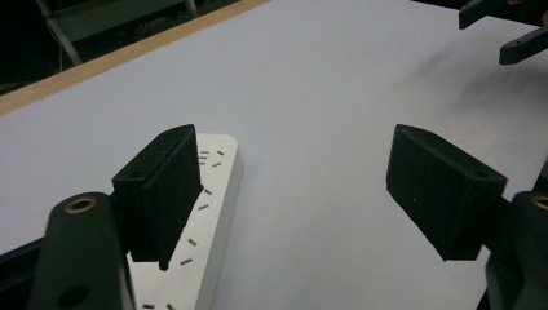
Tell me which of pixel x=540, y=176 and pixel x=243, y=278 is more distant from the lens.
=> pixel x=540, y=176
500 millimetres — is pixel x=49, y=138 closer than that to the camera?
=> yep
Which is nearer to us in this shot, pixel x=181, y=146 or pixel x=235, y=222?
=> pixel x=181, y=146
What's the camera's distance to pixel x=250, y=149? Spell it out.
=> two hundred ninety-five millimetres
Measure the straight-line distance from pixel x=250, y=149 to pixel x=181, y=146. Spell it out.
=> two hundred three millimetres
